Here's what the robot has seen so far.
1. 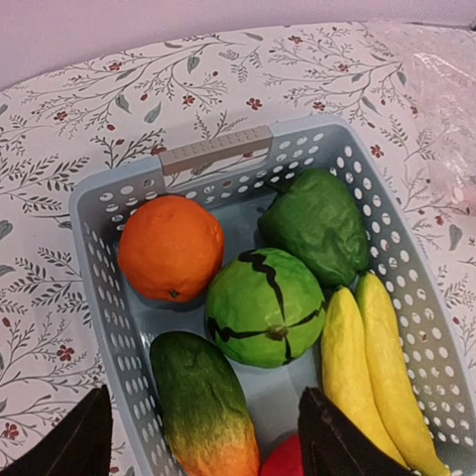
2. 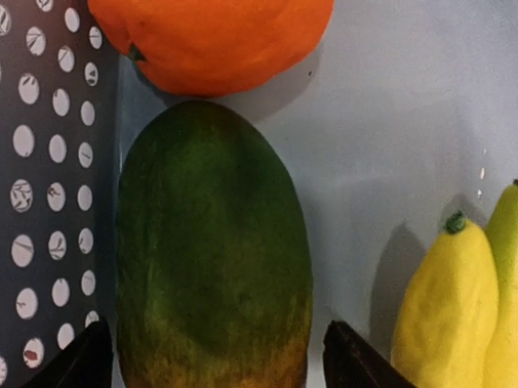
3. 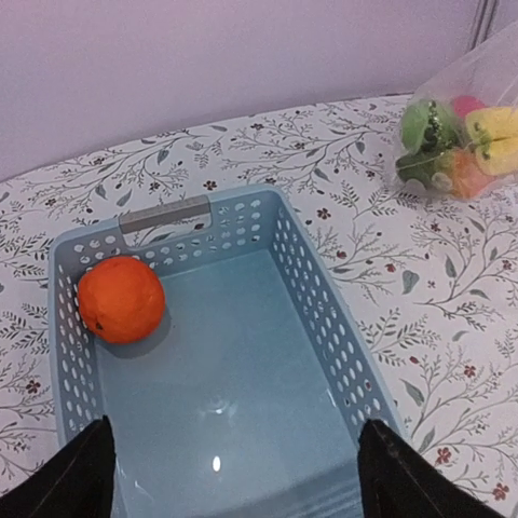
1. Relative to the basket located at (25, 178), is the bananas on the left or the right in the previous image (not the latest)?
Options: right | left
right
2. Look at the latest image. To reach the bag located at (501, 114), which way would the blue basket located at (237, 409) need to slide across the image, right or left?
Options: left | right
right
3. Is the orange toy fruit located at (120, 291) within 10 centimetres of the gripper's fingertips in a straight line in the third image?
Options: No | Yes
No
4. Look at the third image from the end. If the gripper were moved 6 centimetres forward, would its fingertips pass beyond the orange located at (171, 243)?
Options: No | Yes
No
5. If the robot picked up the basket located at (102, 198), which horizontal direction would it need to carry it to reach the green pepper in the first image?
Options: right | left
right
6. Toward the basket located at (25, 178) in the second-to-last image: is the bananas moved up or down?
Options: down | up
up
